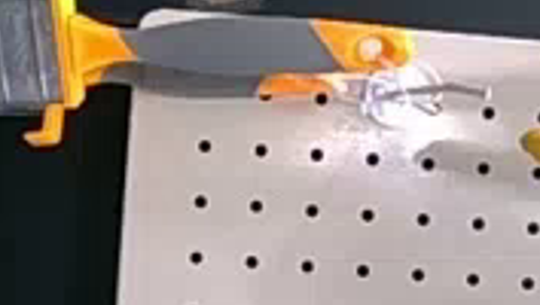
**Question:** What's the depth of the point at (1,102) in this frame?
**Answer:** Roughly 10.4 in.

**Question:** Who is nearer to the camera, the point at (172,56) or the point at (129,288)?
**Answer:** The point at (172,56).

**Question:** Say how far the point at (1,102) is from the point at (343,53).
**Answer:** Roughly 5.5 in.

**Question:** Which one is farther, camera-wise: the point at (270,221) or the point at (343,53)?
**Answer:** The point at (270,221).

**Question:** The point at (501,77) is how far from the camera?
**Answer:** Roughly 13.9 in.

